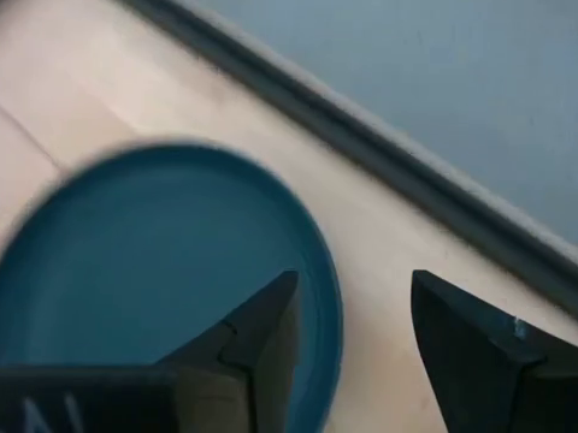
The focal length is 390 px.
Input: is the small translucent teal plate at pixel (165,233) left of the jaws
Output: yes
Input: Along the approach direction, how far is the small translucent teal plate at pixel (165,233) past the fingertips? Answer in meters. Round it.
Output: 0.09
